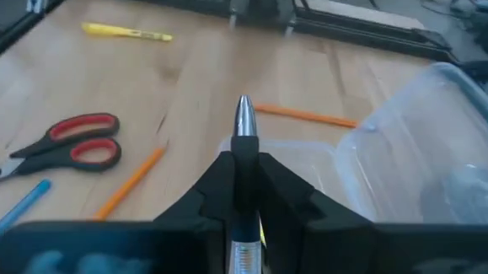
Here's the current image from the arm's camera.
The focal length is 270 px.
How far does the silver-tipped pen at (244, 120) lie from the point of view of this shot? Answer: 10.9 centimeters
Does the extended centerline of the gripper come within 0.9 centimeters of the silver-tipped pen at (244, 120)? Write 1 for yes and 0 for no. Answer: 0
